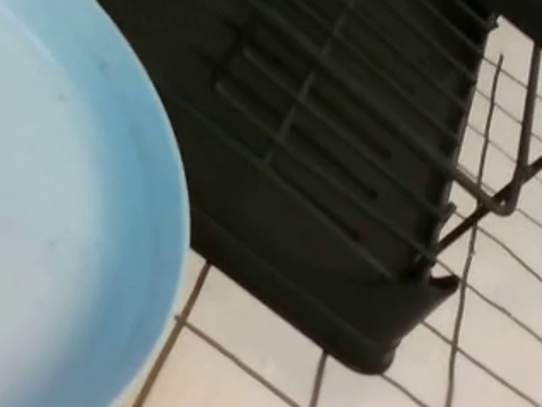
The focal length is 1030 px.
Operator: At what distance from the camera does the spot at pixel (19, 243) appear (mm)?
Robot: It's roughly 247 mm from the lens.
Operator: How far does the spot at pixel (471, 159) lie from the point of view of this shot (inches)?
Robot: 17.1 in from the camera.
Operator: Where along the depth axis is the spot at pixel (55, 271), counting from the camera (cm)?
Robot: That's 24.6 cm.
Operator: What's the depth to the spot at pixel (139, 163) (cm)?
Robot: Looks like 26.4 cm.
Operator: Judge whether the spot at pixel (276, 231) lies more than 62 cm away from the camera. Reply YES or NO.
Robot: NO
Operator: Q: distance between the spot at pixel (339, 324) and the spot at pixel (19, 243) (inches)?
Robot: It's about 4.2 in.
